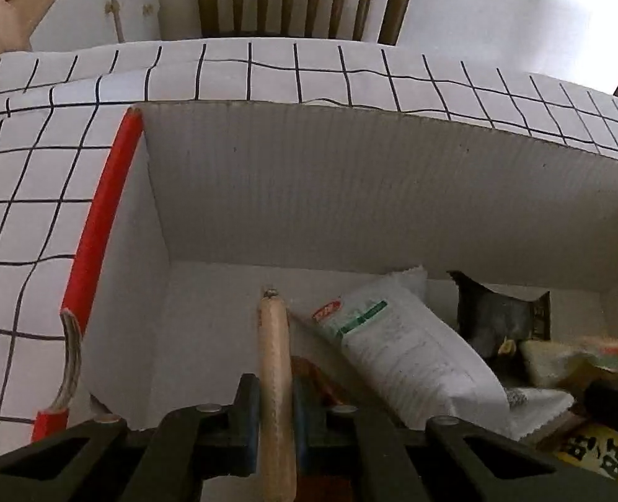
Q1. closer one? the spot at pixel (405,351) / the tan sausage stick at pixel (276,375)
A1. tan sausage stick

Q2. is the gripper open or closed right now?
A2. it's closed around a tan stick-shaped item.

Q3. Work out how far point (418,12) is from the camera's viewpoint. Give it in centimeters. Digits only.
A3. 92.7

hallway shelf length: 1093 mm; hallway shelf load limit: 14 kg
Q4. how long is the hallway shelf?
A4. the hallway shelf is 1093 mm long.

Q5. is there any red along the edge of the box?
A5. yes, the left edge of the box is red.

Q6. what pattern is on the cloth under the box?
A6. it has a grid of thin black lines on white.

